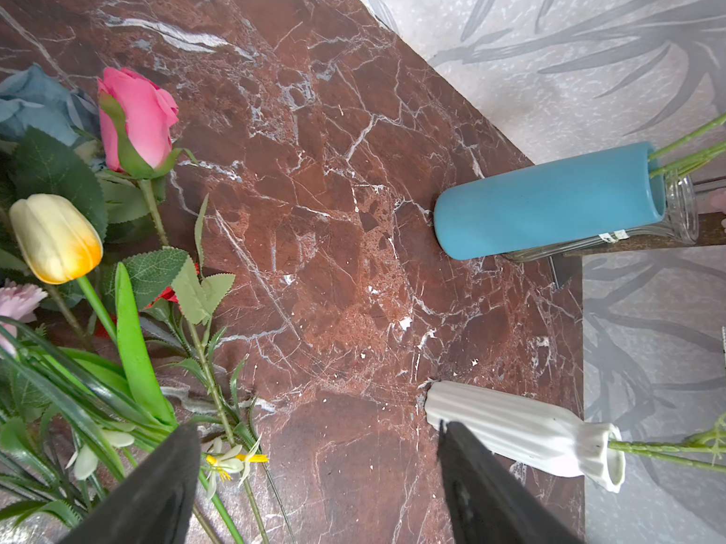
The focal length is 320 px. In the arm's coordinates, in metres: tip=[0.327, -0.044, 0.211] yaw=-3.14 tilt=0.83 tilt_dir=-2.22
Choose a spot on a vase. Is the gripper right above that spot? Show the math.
Vase: pixel (520, 434)
Going straight down, the gripper lands at: (194, 366)
Error right in the image ≈ 0.290 m
Error up in the image ≈ -0.073 m
Image right, in the arm's axes = (cos(yaw), sin(yaw)) = (cos(-3.14), sin(-3.14)) = (-1.000, -0.002)
Image up, in the arm's axes = (-sin(yaw), cos(yaw)) = (0.002, -1.000)
Move = error right × image right + error up × image up = 0.290 × (-1.000, -0.002) + (-0.073) × (0.002, -1.000) = (-0.290, 0.072) m
Target = tip + move = (0.327, -0.044) + (-0.290, 0.072) = (0.037, 0.028) m
Length of the move = √((-0.290)² + 0.072²) = 0.299 m
Lined up (within 0.02 m)? 0.299 ≥ 0.02, so no
